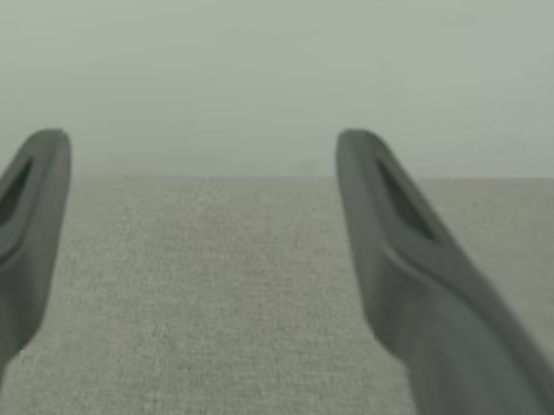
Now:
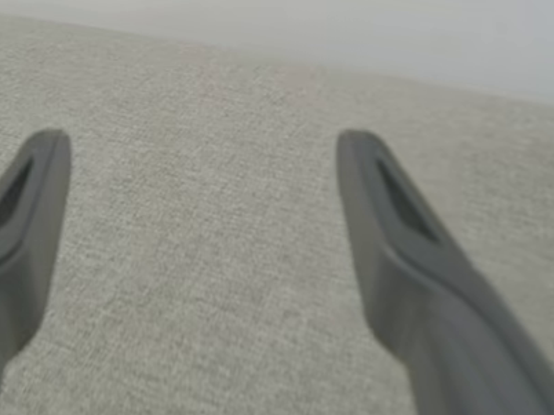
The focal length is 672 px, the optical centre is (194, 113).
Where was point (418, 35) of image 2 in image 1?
[161, 135]
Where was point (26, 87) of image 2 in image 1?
out of view
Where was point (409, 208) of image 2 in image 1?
on the gripper
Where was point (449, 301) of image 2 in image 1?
on the gripper
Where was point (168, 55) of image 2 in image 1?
out of view
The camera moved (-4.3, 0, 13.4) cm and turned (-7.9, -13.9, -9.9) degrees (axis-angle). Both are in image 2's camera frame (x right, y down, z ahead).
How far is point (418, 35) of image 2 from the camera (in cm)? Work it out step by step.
Same point in image 1: (161, 135)
Lens distortion: small
Without the rotation = (161, 135) rotated by (7.9, 13.9, 9.9) degrees = (330, 50)
Parallax in x = 330 − 418 = -88 px
Pixels from centre = 330 − 194 = 136 px
Depth = (focal length × move right − pixels from centre × move ahead) ÷ parallax = (672 × (-4.3) − 136 × 13.4) ÷ (-88) = (-2889.6 − 1822.4) ÷ (-88) = -4712 ÷ (-88) = 53.5 cm
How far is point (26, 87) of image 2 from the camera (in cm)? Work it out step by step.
Same point in image 1: out of view, so can't triangulate
Estimated depth ≈ 34.6 cm
